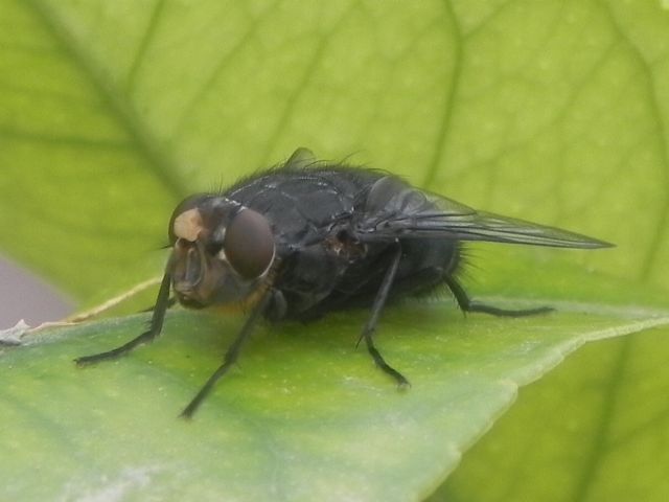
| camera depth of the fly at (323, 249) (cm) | 5.7 |
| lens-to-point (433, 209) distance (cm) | 5.6 |
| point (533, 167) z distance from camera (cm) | 5.5 |
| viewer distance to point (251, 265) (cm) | 5.4 |
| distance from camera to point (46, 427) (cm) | 4.4 |
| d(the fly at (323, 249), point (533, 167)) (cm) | 0.7 |
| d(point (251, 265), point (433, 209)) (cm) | 0.6 |
